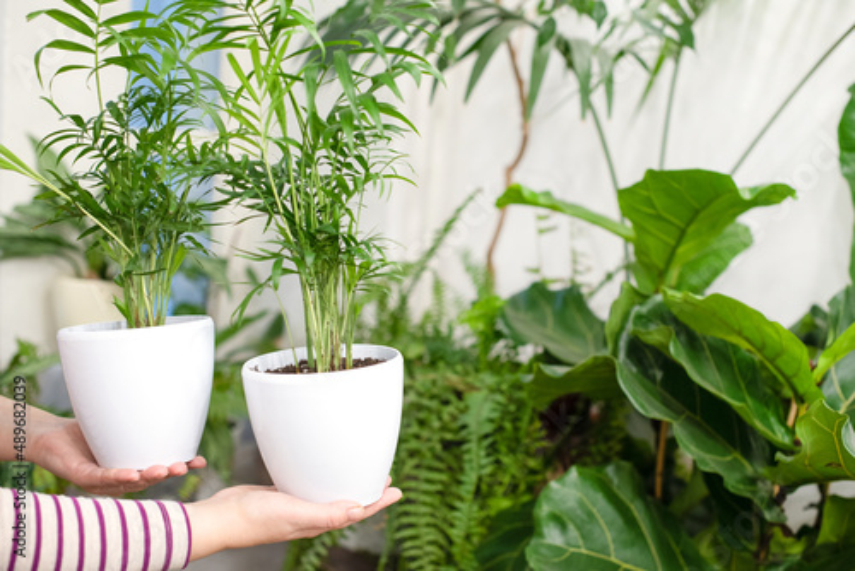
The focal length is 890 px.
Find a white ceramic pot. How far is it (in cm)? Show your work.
Location: (327, 424)
Opposite edges: (247, 402), (397, 443)
Size in pixels = √((397 - 247)² + (443 - 402)²) = 156 px
Actual size ≈ 11.1 cm
Depth = focal length · actual size / size in pixels = 890 · 11.1 / 156 = 63.3 cm
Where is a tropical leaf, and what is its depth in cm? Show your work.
Location: (691, 407)
Opposite edges: (628, 327), (775, 515)
Size in pixels = √((775 - 628)² + (515 - 327)²) = 239 px
Actual size ≈ 28.5 cm
Depth = focal length · actual size / size in pixels = 890 · 28.5 / 239 = 106.1 cm
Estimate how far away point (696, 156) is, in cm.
159.2
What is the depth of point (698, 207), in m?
1.03
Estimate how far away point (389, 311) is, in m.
1.38
